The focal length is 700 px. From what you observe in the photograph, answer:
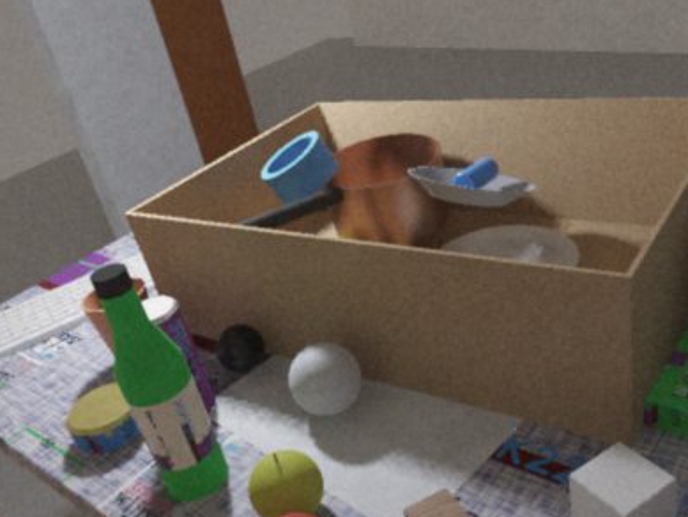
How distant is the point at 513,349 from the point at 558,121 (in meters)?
0.41

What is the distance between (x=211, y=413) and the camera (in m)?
0.76

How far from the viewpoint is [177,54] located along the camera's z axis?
8.303 feet

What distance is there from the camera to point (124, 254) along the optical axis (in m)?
1.20

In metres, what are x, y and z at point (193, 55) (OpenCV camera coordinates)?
(-0.538, -0.723, 2.581)

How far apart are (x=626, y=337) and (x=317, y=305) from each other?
0.32 meters

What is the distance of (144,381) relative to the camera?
1.907 feet

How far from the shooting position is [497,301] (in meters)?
0.59

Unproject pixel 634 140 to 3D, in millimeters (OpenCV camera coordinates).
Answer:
(356, -144, 863)

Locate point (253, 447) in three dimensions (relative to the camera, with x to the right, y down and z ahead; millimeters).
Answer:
(-90, 189, 692)

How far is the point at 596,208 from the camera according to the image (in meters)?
0.93

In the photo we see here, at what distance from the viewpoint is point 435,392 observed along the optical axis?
0.70 meters

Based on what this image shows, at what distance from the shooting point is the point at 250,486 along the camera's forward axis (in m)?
0.58

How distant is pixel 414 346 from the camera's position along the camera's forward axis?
68.1 centimetres
